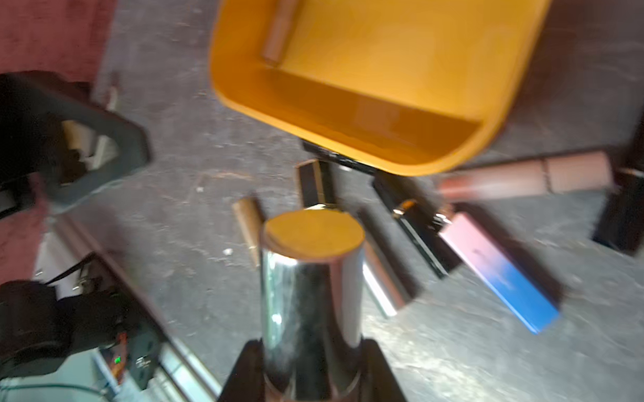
Does this frame include the tan tube?
Yes

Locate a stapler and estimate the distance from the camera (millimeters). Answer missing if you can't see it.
missing

